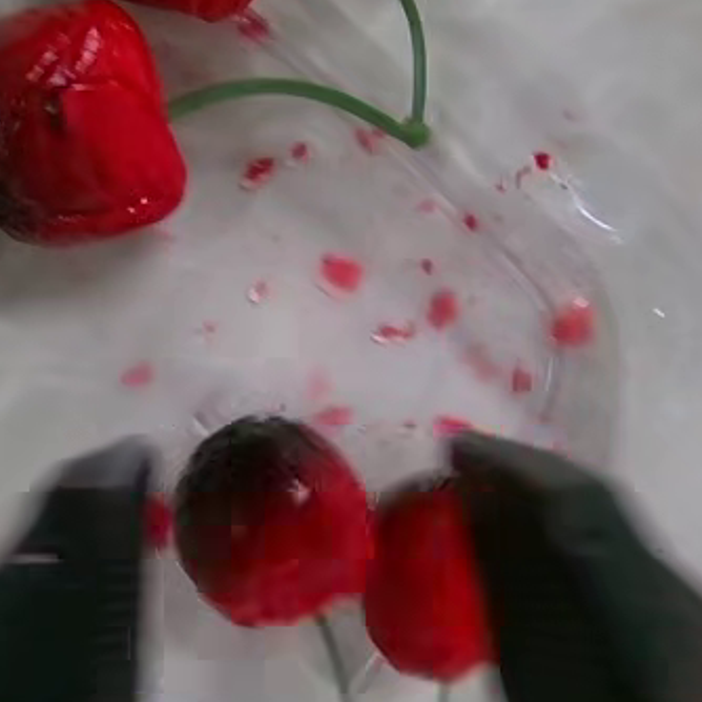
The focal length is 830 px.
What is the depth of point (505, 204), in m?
0.136
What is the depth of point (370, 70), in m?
0.127
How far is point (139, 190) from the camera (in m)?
0.105
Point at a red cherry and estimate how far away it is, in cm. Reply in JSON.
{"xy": [270, 501], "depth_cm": 9.9}
